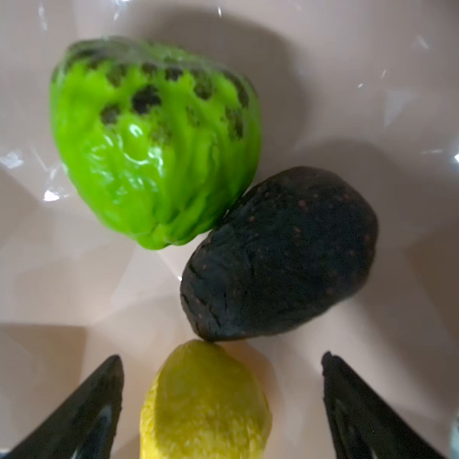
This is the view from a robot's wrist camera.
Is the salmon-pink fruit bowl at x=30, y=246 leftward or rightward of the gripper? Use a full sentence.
The salmon-pink fruit bowl at x=30, y=246 lies to the gripper's left.
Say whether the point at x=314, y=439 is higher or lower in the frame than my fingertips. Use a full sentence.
In the frame, the point at x=314, y=439 appears lower than the fingertips.
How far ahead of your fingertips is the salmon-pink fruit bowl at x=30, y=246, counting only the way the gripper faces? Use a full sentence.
The forward offset of the salmon-pink fruit bowl at x=30, y=246 from the gripper's fingertips along the gripper's axis is 1.8in.
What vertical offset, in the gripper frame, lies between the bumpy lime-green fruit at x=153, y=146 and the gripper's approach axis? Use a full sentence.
In the gripper's frame, the bumpy lime-green fruit at x=153, y=146 sits relative to its pointing line, up or down, at 3.0in up.
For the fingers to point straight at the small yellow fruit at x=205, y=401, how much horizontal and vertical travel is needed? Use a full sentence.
Lining the jaws up with the small yellow fruit at x=205, y=401 requires a translation of 0.3in left and 0.3in down.
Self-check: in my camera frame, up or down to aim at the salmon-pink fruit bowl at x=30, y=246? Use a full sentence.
To face the salmon-pink fruit bowl at x=30, y=246 head-on, the arm should shift in its camera frame up.
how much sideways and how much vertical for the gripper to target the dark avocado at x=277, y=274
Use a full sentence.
To point right at the dark avocado at x=277, y=274, I need to shift 0.6in right and 1.5in up.
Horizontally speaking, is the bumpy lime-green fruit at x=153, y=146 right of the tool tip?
no
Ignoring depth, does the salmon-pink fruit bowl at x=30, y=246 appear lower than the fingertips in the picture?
No.
